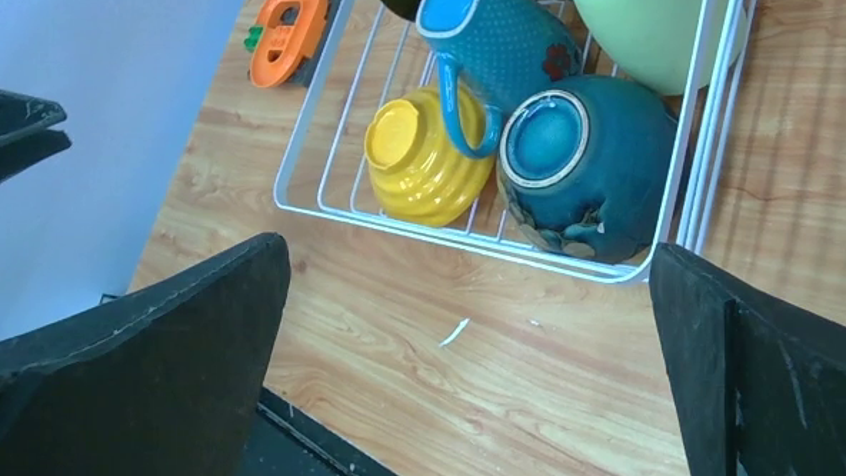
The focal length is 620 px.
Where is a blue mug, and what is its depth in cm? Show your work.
Pixel: (588, 136)
Edges: (564, 254), (600, 76)
Span in the image = sqrt((600 - 564)^2 + (254 - 76)^2) = 182 px
True span ≈ 10.5 cm
Depth = focal length * true span / span in the image = 620 * 10.5 / 182 = 35.8 cm
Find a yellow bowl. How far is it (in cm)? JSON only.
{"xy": [428, 182], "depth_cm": 45.1}
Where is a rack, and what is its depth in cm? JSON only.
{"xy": [322, 189], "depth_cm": 61.4}
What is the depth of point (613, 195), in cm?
33.7
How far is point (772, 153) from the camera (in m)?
0.36
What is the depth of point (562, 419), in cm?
39.0
